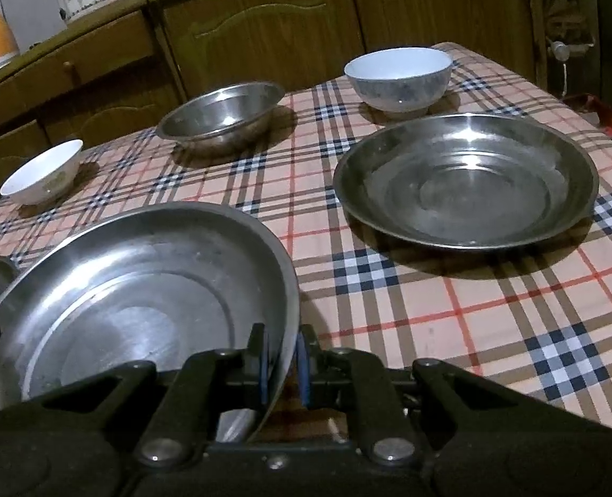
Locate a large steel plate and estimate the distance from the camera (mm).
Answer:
(149, 290), 222 mm

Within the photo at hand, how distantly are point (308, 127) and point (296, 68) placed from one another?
318 mm

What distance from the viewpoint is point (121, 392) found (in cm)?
7.0

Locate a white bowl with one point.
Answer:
(44, 174)

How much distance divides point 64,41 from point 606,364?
3.207 ft

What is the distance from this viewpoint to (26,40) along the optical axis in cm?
104.4

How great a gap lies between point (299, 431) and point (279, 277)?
7.8 cm

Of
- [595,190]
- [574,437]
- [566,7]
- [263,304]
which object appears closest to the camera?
[574,437]

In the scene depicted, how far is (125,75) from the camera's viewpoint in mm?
725

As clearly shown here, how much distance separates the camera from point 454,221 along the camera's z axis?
27.7cm

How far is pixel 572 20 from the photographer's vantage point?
27.96 inches

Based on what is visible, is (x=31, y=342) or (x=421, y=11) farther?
(x=421, y=11)

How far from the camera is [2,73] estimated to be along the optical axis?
67.9 centimetres

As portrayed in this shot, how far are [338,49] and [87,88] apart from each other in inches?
21.77

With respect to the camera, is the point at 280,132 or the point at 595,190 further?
the point at 280,132

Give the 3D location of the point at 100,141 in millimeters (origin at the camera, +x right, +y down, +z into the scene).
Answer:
(-482, -253, 821)

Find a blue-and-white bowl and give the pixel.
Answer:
[399,79]

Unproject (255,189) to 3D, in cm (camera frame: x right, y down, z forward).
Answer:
(-4.9, -5.7, 38.3)

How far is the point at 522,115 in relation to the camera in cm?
37.7

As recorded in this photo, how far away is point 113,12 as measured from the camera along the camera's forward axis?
0.627m

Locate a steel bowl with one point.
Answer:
(223, 114)
